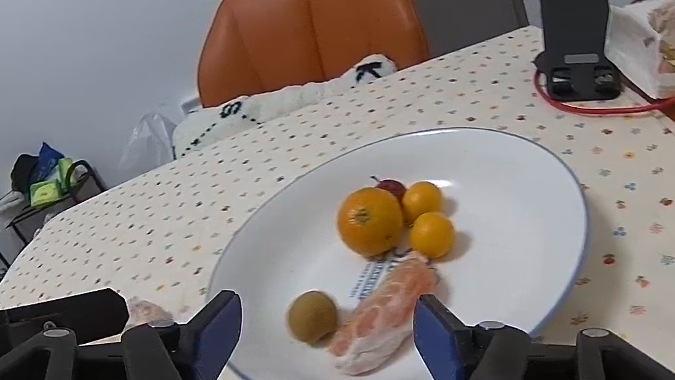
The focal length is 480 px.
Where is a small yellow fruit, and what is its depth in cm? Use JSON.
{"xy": [431, 237], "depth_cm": 25.5}
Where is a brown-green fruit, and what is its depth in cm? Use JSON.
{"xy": [312, 318], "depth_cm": 23.7}
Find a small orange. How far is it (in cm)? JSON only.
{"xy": [370, 222], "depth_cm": 27.0}
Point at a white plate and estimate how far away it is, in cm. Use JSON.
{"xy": [517, 207], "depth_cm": 25.7}
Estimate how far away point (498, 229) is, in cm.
25.8
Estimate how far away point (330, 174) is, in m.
0.334
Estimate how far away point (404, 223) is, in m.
0.297
